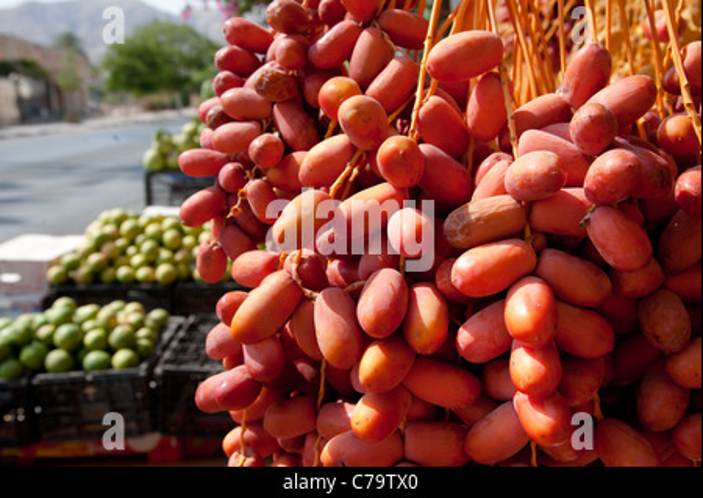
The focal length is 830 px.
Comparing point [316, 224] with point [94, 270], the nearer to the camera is point [316, 224].
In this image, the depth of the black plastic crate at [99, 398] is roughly 7.2 ft.
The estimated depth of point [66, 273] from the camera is 7.7 ft.
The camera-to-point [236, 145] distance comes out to 6.0 ft.
